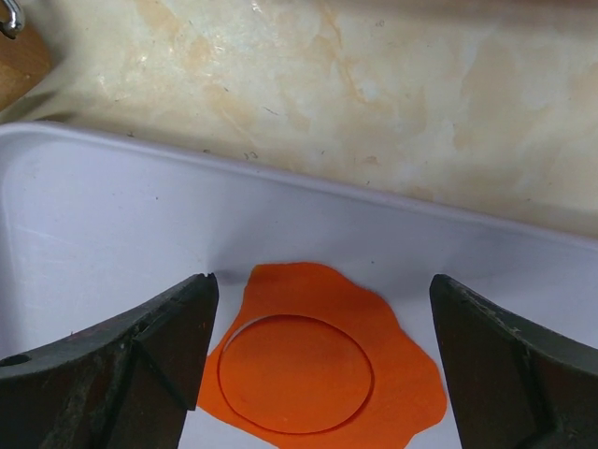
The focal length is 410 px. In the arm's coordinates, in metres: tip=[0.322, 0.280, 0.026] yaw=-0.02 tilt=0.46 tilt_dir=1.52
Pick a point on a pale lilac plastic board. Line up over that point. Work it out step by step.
Pale lilac plastic board: at (98, 214)
Going straight down, the gripper lands at: (320, 275)
Gap right in the picture ≈ -0.080 m
Gap up in the picture ≈ 0.023 m
Picture right, in the arm's axes = (cos(yaw), sin(yaw)) = (cos(-0.02), sin(-0.02)) = (1.000, -0.020)
Picture up, in the arm's axes = (-sin(yaw), cos(yaw)) = (0.020, 1.000)
Move = gap right × picture right + gap up × picture up = -0.080 × (1.000, -0.020) + 0.023 × (0.020, 1.000) = (-0.080, 0.025) m
Target = tip + move = (0.322, 0.280) + (-0.080, 0.025) = (0.242, 0.305) m
Distance to move = √((-0.080)² + 0.025²) = 0.084 m
Lined up before the move (within 0.02 m)? 0.084 ≥ 0.02, so no
